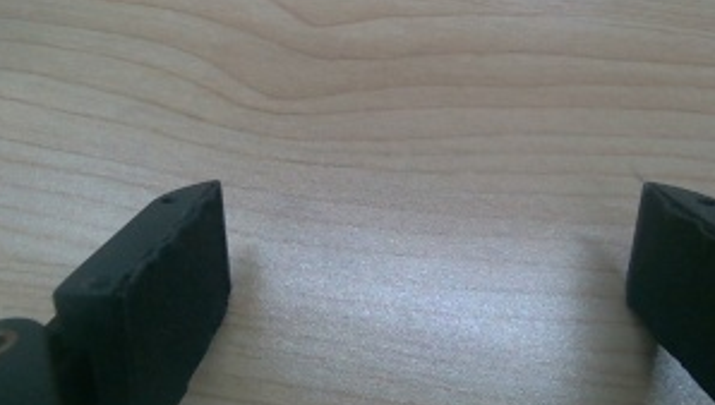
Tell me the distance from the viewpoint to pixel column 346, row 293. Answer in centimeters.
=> 10.4 centimeters
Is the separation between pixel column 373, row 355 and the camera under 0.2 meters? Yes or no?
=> yes
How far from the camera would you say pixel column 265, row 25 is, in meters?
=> 0.137 meters
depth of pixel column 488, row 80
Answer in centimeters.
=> 12.6 centimeters
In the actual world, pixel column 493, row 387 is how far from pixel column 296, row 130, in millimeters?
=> 69 millimeters
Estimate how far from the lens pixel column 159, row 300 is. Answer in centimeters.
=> 7.0 centimeters
